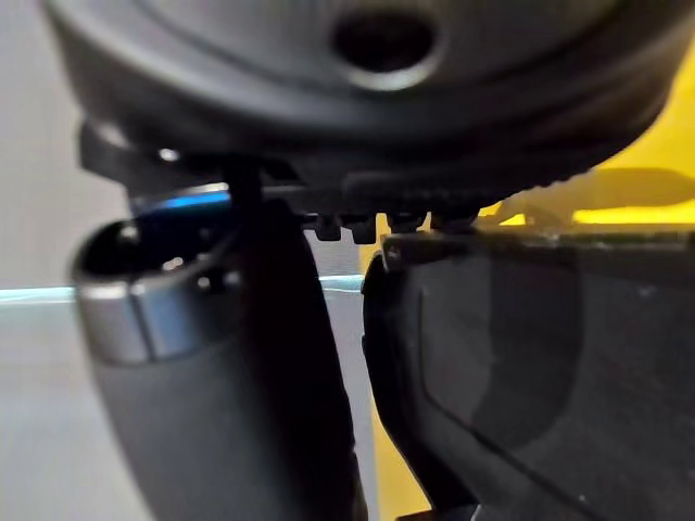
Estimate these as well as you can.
closer to viewer the spot at (614, 413) vs the spot at (656, 55) = The spot at (656, 55)
camera range to the spot at (212, 315) = 1.9 inches
farther from camera (the spot at (471, 280) vs the spot at (381, 407)) = The spot at (381, 407)
spatial distance the spot at (212, 315) to the spot at (381, 407) = 4.7 inches
distance between the spot at (646, 422) and the spot at (614, 413) = 0.3 inches
depth to the spot at (646, 422) = 2.5 inches
